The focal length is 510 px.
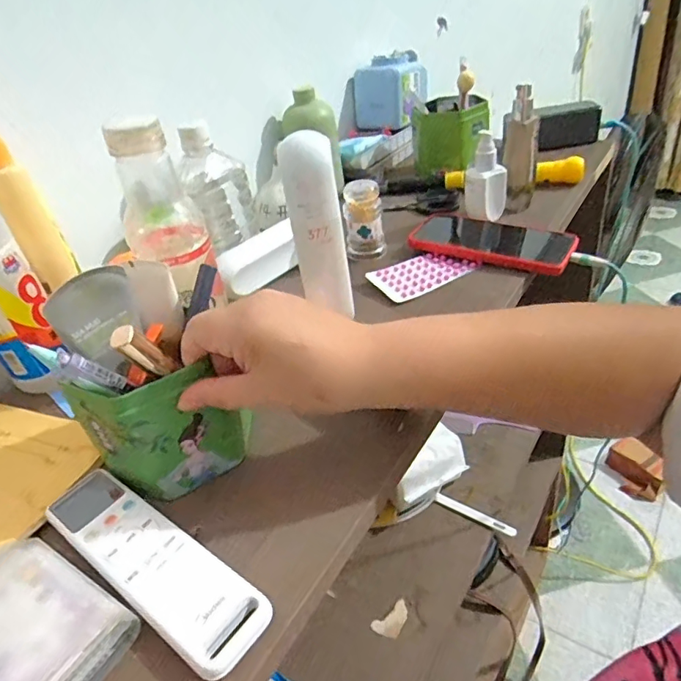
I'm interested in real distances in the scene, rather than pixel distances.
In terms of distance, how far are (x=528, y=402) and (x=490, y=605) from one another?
0.767m

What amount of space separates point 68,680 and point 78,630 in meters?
0.022

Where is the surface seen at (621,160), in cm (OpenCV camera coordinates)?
(48.1, -30.7, 88.4)

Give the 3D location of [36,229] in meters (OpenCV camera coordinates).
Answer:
(-0.261, -0.094, 0.438)

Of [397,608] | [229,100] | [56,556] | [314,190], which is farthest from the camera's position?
[229,100]

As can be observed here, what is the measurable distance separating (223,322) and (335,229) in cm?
17.4

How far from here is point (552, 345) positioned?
0.303 metres

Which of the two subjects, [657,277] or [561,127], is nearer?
[561,127]

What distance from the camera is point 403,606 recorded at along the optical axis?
60.5 centimetres

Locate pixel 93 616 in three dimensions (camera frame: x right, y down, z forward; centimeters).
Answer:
(-12.8, 14.2, 25.5)

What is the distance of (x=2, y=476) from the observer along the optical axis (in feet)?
1.208

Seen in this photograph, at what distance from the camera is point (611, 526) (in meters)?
1.474

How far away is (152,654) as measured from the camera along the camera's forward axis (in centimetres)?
25.5

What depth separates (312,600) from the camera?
0.275 metres

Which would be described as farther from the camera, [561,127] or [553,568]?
[553,568]

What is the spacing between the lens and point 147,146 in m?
0.371

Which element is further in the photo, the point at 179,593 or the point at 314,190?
the point at 314,190

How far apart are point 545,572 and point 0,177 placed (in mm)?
1496

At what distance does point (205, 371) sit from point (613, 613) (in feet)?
4.860

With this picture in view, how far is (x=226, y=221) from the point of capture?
0.604m

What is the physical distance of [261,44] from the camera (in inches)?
27.20

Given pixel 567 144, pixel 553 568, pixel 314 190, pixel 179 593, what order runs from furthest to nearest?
pixel 553 568, pixel 567 144, pixel 314 190, pixel 179 593

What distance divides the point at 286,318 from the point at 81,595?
0.608 feet
